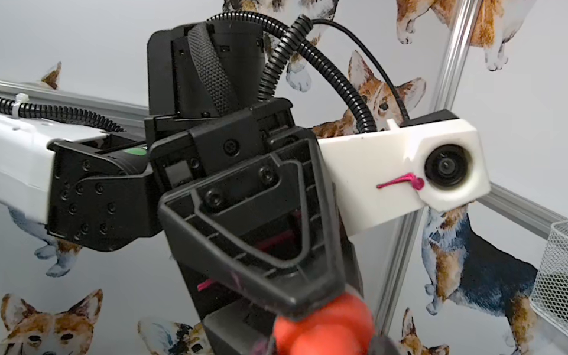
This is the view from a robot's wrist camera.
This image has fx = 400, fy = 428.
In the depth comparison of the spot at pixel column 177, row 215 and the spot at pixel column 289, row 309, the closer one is the spot at pixel column 289, row 309.
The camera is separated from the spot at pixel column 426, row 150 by 0.180m.
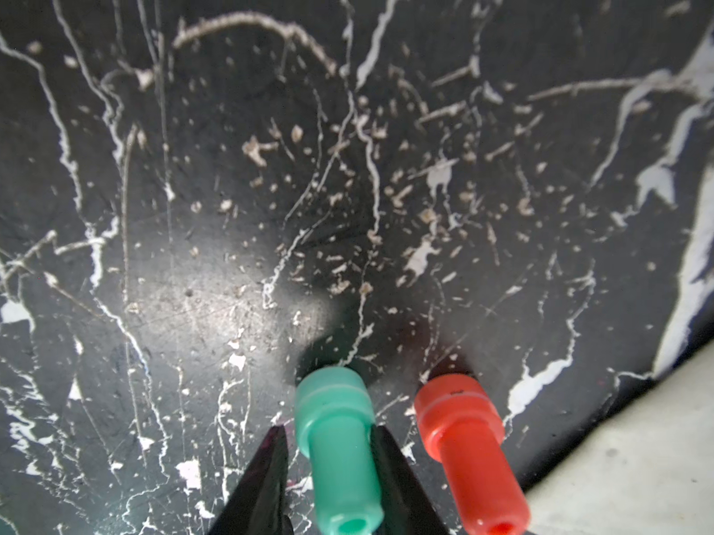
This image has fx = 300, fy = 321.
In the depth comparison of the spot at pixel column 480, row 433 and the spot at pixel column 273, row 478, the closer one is the spot at pixel column 273, row 478.
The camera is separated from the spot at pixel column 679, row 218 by 0.091m.
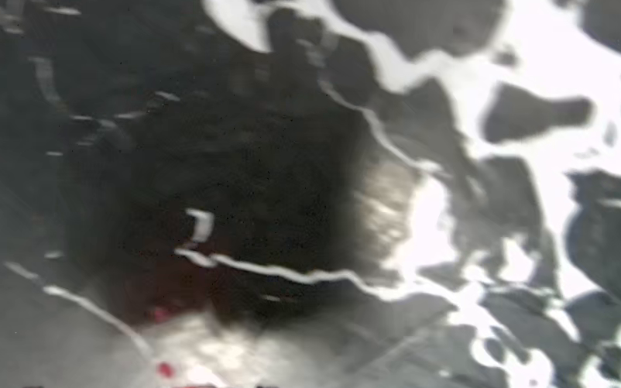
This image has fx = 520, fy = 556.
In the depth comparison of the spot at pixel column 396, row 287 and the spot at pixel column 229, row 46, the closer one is the spot at pixel column 229, row 46.
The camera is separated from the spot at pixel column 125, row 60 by 0.092m.
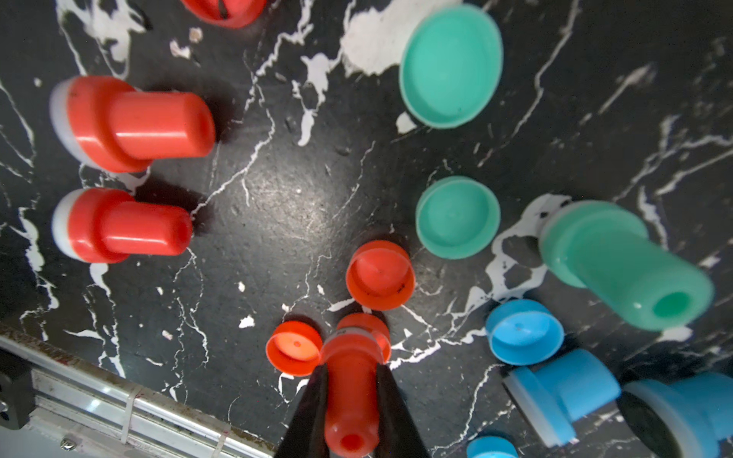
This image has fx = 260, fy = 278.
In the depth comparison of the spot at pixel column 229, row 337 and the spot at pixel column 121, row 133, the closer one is the spot at pixel column 121, row 133.
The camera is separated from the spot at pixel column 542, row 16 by 0.068m.
